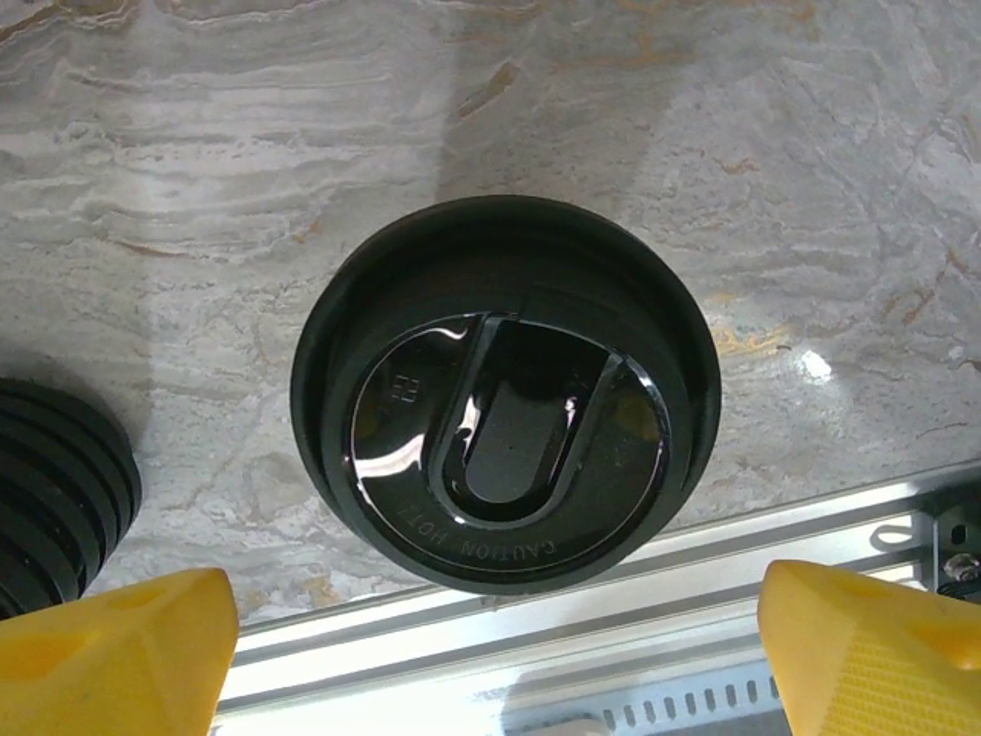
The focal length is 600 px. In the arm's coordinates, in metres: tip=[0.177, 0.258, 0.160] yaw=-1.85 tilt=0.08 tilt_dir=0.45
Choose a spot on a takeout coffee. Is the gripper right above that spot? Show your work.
Takeout coffee: at (506, 414)
Where the gripper would land: (504, 503)
Offset right in the picture: about 0.001 m
Offset up in the picture: about 0.020 m
Picture right, in the arm's axes = (cos(yaw), sin(yaw)) = (cos(-1.85), sin(-1.85)) = (-0.276, -0.961)
Picture up, in the arm's axes = (-sin(yaw), cos(yaw)) = (0.961, -0.276)
Move = offset right * picture right + offset up * picture up = 0.001 * (-0.276, -0.961) + 0.020 * (0.961, -0.276) = (0.019, -0.006) m
New position = tip + move = (0.177, 0.258) + (0.019, -0.006) = (0.196, 0.252) m
Length of the move = sqrt(0.019^2 + (-0.006)^2) = 0.01992 m
Lined up (within 0.02 m)? 0.01992 < 0.02, so yes
